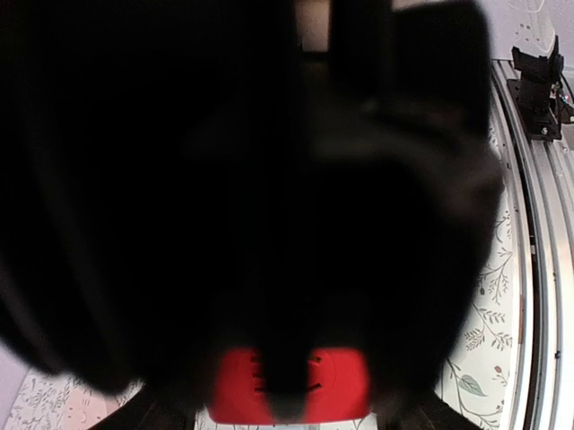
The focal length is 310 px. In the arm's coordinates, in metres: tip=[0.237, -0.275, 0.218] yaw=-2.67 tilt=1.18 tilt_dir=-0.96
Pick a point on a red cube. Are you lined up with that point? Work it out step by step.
Red cube: at (336, 390)
Spot straight below the gripper: (354, 408)
Offset right in the picture ≈ 0.017 m, after correcting for the viewing angle (in raw pixels, the point is left of the landing spot)
Offset up in the picture ≈ -0.009 m, after correcting for the viewing angle (in raw pixels, the point is above the landing spot)
Picture right, in the arm's axes = (cos(yaw), sin(yaw)) = (cos(-2.67), sin(-2.67)) = (-0.891, -0.454)
Picture up, in the arm's axes = (-sin(yaw), cos(yaw)) = (0.454, -0.891)
Move = offset right × picture right + offset up × picture up = 0.017 × (-0.891, -0.454) + (-0.009) × (0.454, -0.891) = (-0.019, 0.000) m
Goal = tip + move = (0.237, -0.275) + (-0.019, 0.000) = (0.218, -0.275) m
Distance to move = √((-0.019)² + 0.000²) = 0.019 m
Lined up (within 0.02 m)? 0.019 < 0.02, so yes
